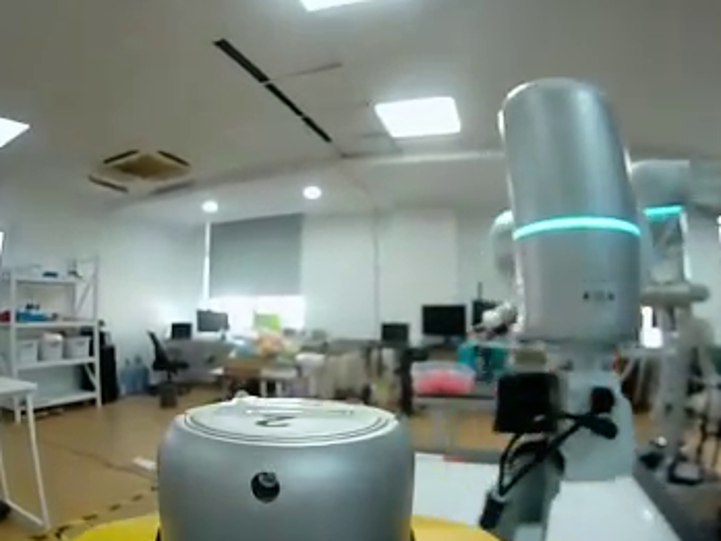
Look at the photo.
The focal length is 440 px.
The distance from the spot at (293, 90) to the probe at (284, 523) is 323 centimeters.
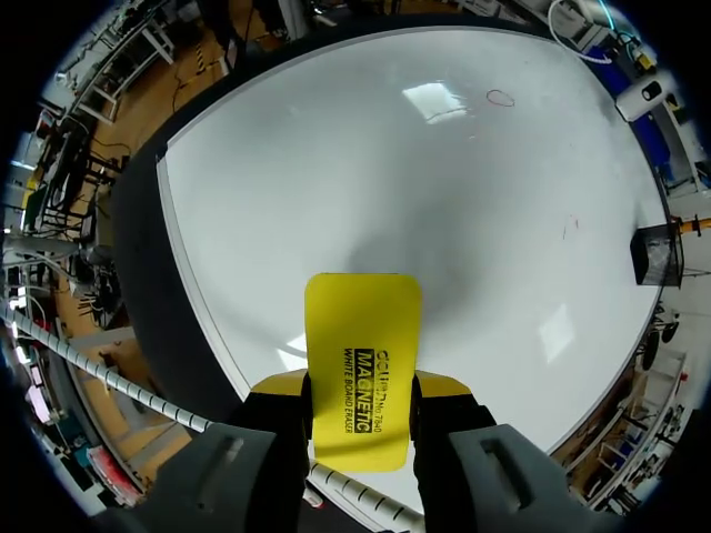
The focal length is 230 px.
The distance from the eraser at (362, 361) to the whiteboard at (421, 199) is 13 centimeters.
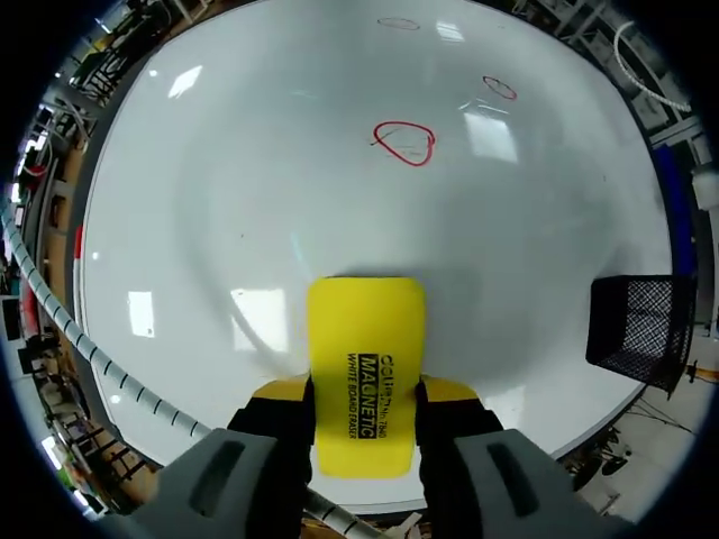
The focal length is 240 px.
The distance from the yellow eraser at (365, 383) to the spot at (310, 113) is 15 centimeters.
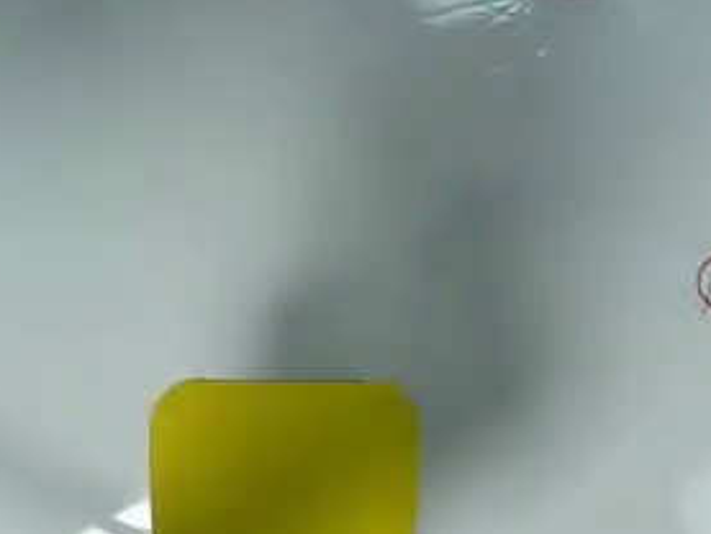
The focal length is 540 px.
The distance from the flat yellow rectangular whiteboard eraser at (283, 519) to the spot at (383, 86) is 16 centimeters.
